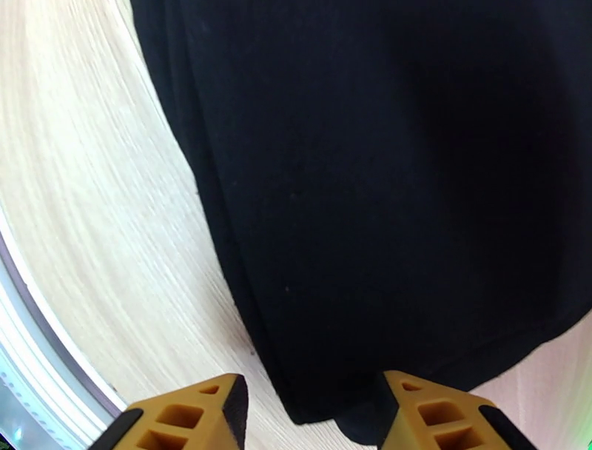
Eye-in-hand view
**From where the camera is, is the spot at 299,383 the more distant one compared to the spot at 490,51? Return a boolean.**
True

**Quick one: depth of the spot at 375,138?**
About 0.078 m

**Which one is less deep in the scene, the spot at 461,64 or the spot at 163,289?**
The spot at 461,64

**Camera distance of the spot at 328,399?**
About 0.106 m

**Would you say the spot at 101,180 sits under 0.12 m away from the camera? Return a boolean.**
True

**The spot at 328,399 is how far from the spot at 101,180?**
About 0.112 m

